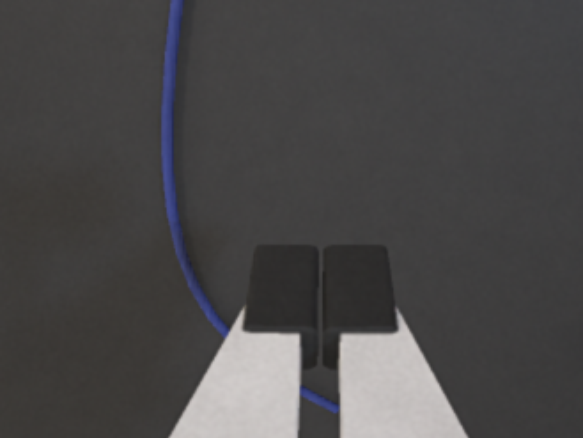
Which is the closer of the two, the spot at pixel (303, 133) or the spot at pixel (459, 55)?
=> The spot at pixel (303, 133) and the spot at pixel (459, 55) differ in depth, and the closer of them is the spot at pixel (459, 55).
Which is the closer of the two, the spot at pixel (23, 20) or the spot at pixel (560, 68)?
=> The spot at pixel (23, 20) and the spot at pixel (560, 68) differ in depth, and the closer of them is the spot at pixel (560, 68).
Which is the closer of the two, the spot at pixel (103, 405) or the spot at pixel (475, 263)?
=> The spot at pixel (103, 405) and the spot at pixel (475, 263) differ in depth, and the closer of them is the spot at pixel (475, 263).
